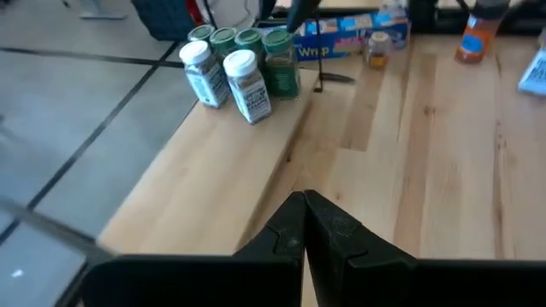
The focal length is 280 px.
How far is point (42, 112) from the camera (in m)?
2.23
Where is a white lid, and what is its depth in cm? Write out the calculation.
Position in the image: (240, 62)
Endpoints: (223, 63), (256, 63)
Apparent size = 256 − 223 = 33 px
Real size ≈ 4.4 cm
Depth = focal length × real size ÷ apparent size = 280 × 4.4 ÷ 33 = 37.3 cm
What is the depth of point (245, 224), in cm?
34.9
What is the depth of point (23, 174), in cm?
181.0
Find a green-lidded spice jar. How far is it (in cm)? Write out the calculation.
Position in the image: (281, 60)
Endpoints: (278, 29), (285, 98)
Apparent size = √((285 − 278)² + (98 − 29)²) = 69 px
Real size ≈ 10.6 cm
Depth = focal length × real size ÷ apparent size = 280 × 10.6 ÷ 69 = 43.0 cm
